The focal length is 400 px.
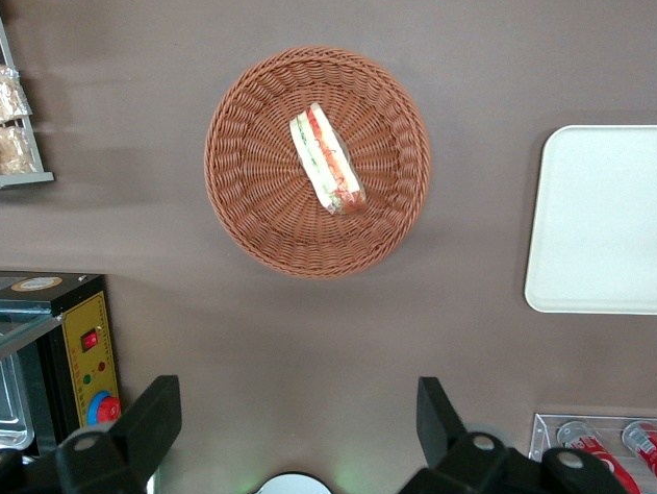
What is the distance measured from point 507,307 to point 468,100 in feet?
1.00

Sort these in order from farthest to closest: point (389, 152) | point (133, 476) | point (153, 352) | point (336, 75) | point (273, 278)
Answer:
point (153, 352), point (273, 278), point (389, 152), point (336, 75), point (133, 476)

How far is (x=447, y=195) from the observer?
0.57 m

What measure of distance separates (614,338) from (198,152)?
67.7cm

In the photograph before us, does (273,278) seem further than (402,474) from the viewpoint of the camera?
No

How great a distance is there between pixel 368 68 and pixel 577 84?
0.28 metres

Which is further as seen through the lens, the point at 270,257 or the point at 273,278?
the point at 273,278

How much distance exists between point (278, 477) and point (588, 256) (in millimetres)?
613

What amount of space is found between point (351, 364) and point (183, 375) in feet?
0.93

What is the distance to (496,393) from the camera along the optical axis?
639mm

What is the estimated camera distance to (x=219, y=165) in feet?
1.79

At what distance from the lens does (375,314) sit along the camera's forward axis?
62.1 cm

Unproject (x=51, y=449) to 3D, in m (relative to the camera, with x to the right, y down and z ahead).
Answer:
(-0.393, 0.288, 0.569)

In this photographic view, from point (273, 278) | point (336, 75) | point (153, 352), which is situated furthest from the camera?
point (153, 352)

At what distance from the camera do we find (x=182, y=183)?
0.59 meters

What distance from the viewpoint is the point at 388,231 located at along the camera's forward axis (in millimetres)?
547

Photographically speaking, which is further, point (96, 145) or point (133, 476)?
point (96, 145)

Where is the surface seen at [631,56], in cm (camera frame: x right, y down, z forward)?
(38.3, -24.0, 51.0)

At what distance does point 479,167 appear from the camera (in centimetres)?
55.6

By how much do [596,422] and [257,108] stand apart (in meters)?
0.70

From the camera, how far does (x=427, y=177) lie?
512 millimetres

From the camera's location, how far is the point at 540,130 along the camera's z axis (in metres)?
0.54

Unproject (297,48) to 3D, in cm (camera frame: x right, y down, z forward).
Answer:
(-3.8, -24.3, 49.8)
